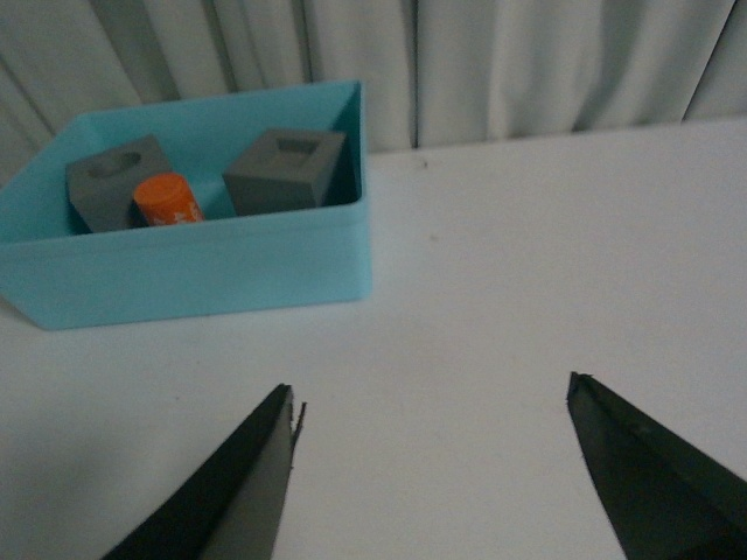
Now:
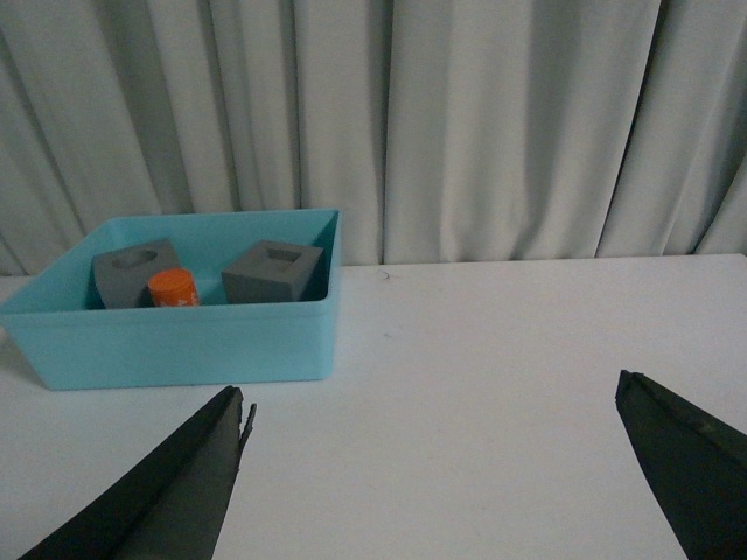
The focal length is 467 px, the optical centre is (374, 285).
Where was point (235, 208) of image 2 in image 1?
[229, 87]
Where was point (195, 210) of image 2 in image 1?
[181, 94]
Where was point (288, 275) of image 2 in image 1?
[306, 172]
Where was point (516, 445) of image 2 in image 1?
[611, 371]
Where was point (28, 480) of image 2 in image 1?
[34, 441]
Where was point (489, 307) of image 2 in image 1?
[555, 194]
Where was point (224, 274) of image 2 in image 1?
[227, 176]
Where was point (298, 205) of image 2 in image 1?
[307, 77]
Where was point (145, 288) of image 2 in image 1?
[132, 201]
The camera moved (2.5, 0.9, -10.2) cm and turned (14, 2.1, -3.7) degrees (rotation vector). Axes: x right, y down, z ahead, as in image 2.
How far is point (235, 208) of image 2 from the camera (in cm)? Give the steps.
Same point in image 1: (229, 87)
Lens distortion: small
Corrected for the turn = (229, 87) rotated by (-14, -2.1, 3.7) degrees = (230, 201)
Shift in y = 201 − 208 = -7 px, too small to triangulate
Estimated depth ≈ 65.5 cm
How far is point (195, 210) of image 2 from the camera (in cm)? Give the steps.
Same point in image 1: (181, 94)
Lens distortion: small
Corrected for the turn = (181, 94) rotated by (-14, -2.1, 3.7) degrees = (183, 204)
Shift in x = 183 − 195 = -12 px
Pixels from centre = 183 − 374 = -191 px
Depth = (focal length × move right − pixels from centre × move ahead) ÷ shift = (467 × 2.5 − (-191) × (-10.2)) ÷ (-12) = (1167.5 − 1948.2) ÷ (-12) = -780.7 ÷ (-12) = 65.1 cm
